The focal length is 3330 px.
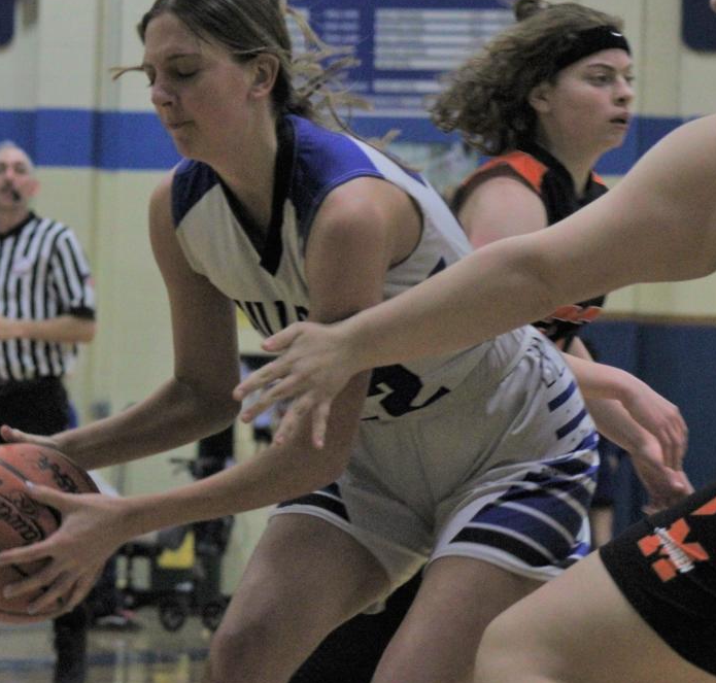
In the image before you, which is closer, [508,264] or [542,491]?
[508,264]

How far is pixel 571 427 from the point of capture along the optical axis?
18.3ft

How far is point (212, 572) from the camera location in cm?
1586

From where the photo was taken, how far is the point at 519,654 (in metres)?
3.73

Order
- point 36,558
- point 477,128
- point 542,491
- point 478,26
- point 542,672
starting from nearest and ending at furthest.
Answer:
1. point 542,672
2. point 36,558
3. point 542,491
4. point 477,128
5. point 478,26

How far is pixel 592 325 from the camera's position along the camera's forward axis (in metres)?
18.9

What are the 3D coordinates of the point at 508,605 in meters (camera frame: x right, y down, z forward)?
(0.23, 0.41, 5.14)

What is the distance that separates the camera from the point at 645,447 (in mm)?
5704

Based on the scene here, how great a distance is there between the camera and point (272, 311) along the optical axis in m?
5.38

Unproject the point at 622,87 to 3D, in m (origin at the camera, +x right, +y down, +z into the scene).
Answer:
(0.51, -0.49, 6.46)

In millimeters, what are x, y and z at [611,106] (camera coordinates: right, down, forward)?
(486, -451, 6396)

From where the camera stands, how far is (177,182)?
17.6 feet

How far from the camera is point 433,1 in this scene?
725 inches

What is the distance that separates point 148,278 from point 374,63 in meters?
1.83

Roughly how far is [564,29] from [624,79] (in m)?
0.17

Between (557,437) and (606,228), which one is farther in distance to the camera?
(557,437)

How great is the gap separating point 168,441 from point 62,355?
583cm

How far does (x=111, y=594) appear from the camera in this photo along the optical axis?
51.8ft

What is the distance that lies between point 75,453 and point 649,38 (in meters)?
14.1

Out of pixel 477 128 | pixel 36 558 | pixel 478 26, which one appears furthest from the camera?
pixel 478 26

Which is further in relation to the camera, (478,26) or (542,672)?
(478,26)

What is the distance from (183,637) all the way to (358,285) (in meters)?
11.0

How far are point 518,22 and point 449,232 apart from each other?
4.88 ft
